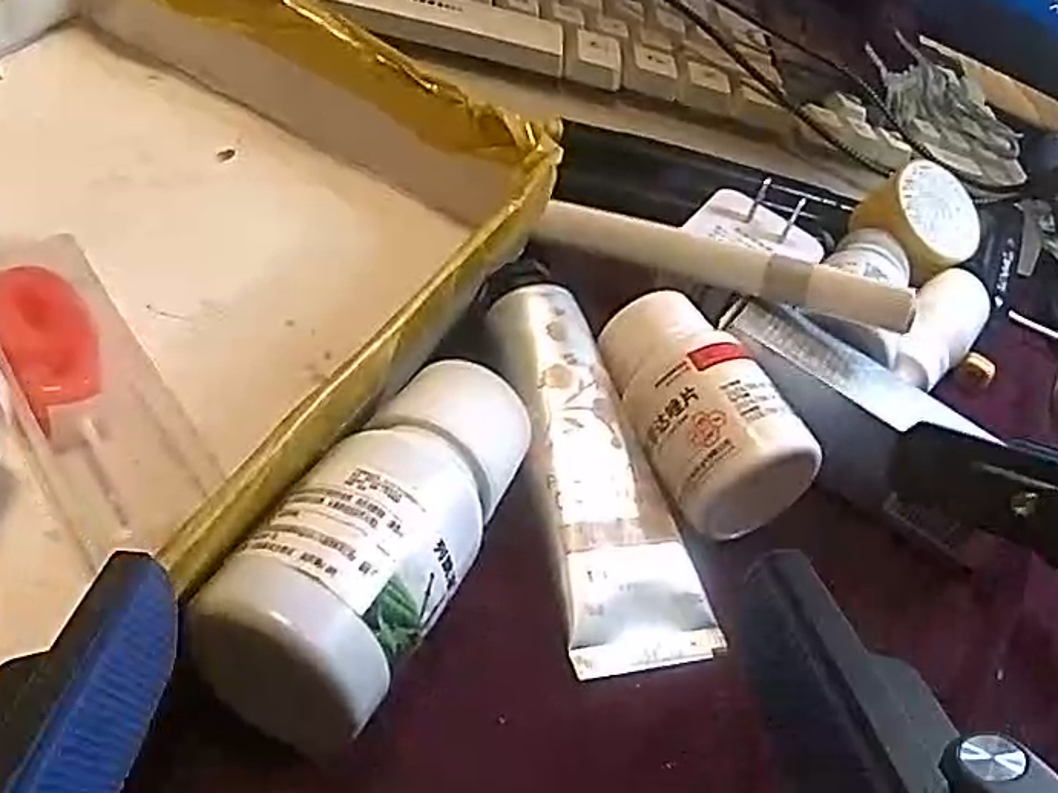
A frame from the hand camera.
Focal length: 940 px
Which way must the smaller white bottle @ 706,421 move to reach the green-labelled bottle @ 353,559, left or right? Left
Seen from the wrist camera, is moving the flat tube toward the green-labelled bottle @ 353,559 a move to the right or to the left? Left
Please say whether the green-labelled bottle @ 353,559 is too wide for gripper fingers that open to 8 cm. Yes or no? No
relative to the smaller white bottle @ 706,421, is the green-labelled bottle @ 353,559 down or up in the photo Down
